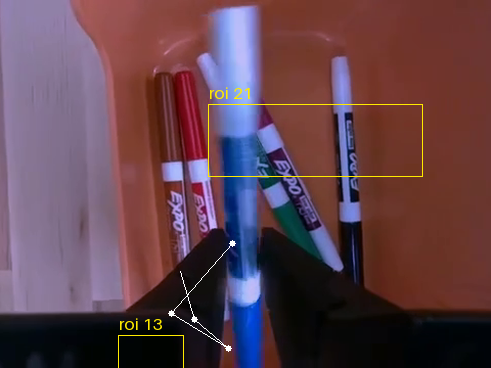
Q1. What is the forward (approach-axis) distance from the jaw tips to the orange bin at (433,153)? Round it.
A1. About 0.04 metres.

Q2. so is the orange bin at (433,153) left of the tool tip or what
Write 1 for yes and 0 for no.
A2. 0

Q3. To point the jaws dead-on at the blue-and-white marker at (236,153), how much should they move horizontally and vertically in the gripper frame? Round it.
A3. 0.00 metres to the left, then 0.03 metres up.

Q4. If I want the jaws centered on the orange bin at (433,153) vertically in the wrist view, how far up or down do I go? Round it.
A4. 0.02 metres up.

